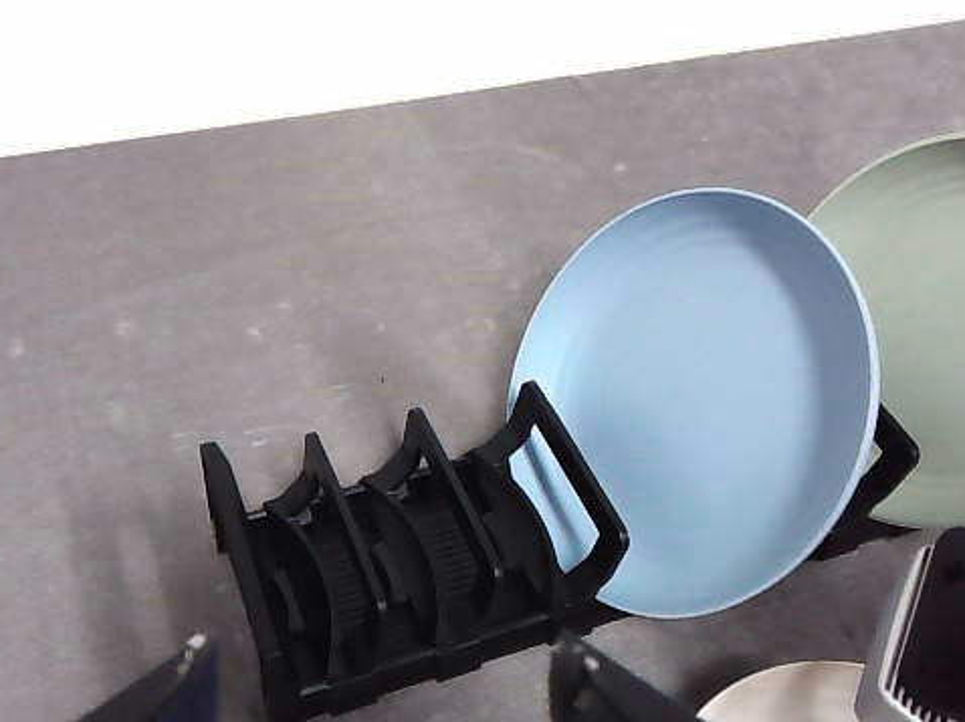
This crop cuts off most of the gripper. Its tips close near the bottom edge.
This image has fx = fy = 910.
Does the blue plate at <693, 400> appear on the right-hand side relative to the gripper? yes
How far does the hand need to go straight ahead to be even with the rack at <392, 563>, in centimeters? 32.6
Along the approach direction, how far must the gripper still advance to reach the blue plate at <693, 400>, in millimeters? 334
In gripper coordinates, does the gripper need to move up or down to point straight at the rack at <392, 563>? down
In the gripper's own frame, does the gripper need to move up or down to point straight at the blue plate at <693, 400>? down
